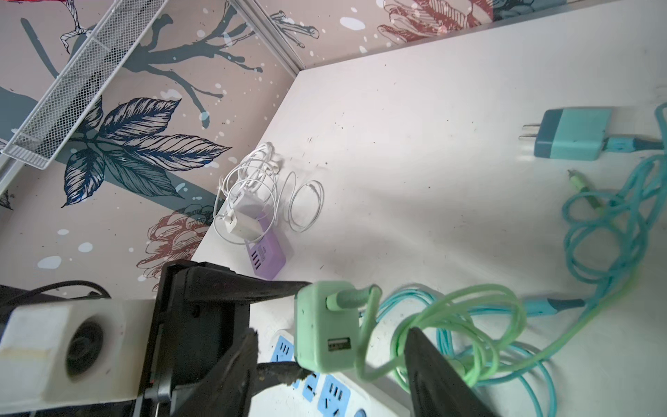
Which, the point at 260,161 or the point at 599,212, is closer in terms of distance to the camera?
the point at 599,212

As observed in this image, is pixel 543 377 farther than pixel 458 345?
No

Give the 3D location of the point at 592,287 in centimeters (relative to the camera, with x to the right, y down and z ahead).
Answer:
(21.0, 6.3, 18.9)

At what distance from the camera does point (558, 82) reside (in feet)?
0.873

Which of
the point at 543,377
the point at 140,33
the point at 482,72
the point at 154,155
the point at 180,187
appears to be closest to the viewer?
the point at 543,377

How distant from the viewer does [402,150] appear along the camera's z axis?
14.13 inches

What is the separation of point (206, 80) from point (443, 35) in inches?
22.71

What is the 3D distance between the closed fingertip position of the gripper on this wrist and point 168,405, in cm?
12.0

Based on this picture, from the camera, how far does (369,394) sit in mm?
230

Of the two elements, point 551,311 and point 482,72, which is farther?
point 482,72

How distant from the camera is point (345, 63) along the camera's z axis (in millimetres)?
576

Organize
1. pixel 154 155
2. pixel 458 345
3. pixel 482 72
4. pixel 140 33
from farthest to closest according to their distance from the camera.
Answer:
pixel 154 155 → pixel 140 33 → pixel 482 72 → pixel 458 345

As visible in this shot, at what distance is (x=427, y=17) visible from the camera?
0.434 metres

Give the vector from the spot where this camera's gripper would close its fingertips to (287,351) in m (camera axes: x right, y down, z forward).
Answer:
(-0.057, 0.127, 0.208)

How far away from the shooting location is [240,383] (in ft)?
0.255

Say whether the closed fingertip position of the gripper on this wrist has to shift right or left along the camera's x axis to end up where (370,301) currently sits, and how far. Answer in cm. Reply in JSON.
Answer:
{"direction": "right", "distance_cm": 1.9}

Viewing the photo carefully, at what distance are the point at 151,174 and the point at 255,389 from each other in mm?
651

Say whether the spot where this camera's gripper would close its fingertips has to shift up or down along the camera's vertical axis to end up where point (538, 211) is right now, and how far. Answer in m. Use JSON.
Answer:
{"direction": "up", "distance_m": 0.044}

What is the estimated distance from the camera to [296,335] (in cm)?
13.1

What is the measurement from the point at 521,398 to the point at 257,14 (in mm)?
858

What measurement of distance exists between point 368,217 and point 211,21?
2.093 ft

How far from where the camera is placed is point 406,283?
27.6 centimetres

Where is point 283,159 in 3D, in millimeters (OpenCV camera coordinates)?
(-116, -101, 562)

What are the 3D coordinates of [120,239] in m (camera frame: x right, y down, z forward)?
(-0.536, 0.082, 0.590)

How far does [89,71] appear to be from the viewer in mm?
461

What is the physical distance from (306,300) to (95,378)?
0.098 meters

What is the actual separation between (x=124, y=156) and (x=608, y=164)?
2.710 ft
